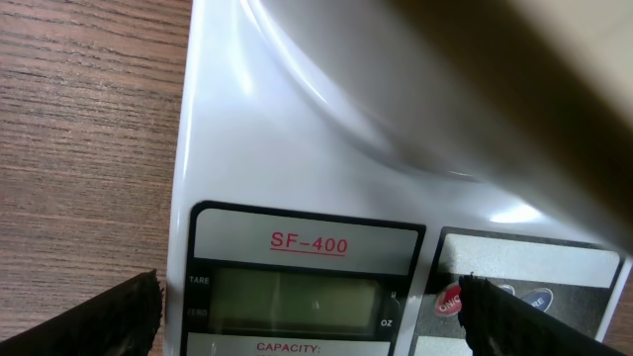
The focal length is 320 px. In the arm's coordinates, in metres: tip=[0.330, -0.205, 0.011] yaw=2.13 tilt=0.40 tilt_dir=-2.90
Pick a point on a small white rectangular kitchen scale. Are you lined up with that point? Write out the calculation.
Small white rectangular kitchen scale: pixel (326, 241)
Spot straight below the gripper: (313, 290)
Offset right in the image: about 0.004 m
Offset up in the image: about 0.015 m
Image right, in the arm's axes = (cos(yaw), sin(yaw)) = (cos(2.13), sin(2.13)) = (-0.531, 0.848)
Image up, in the arm's axes = (-sin(yaw), cos(yaw)) = (-0.848, -0.531)
Move = offset right * image right + offset up * image up = 0.004 * (-0.531, 0.848) + 0.015 * (-0.848, -0.531) = (-0.015, -0.005) m
Goal = tip + move = (0.330, -0.205) + (-0.015, -0.005) = (0.315, -0.210) m
Distance to move = sqrt((-0.015)^2 + (-0.005)^2) = 0.016 m
Lined up (within 0.02 m)? 0.016 < 0.02, so yes
